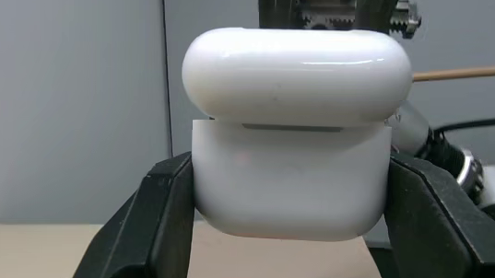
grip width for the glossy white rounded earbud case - 48 mm
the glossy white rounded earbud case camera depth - 86 mm
